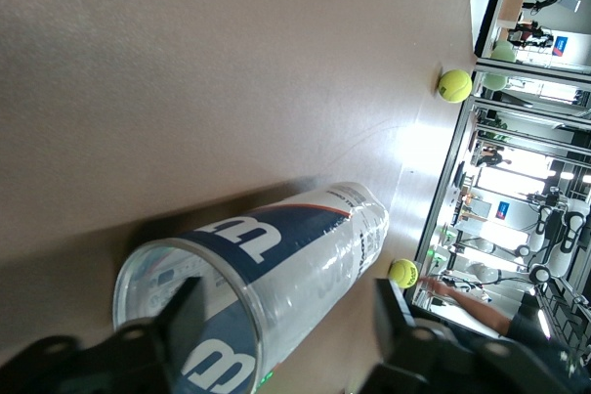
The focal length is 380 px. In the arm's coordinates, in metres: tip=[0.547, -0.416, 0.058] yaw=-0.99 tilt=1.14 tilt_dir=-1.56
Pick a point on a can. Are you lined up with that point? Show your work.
Can: pixel (289, 256)
Spot straight below the gripper: (288, 306)
Offset right in the image ~ 0.018 m
Offset up in the image ~ 0.009 m
Image right, in the arm's axes = (cos(yaw), sin(yaw)) = (cos(-0.99), sin(-0.99)) = (0.549, -0.836)
Image up, in the arm's axes = (-sin(yaw), cos(yaw)) = (0.836, 0.549)
Move = offset right * image right + offset up * image up = 0.018 * (0.549, -0.836) + 0.009 * (0.836, 0.549) = (0.017, -0.010) m
Target = tip + move = (0.547, -0.416) + (0.017, -0.010) = (0.564, -0.426) m
Length of the move = sqrt(0.017**2 + (-0.010)**2) = 0.01972 m
Lined up (within 0.02 m)? 0.01972 < 0.02, so yes
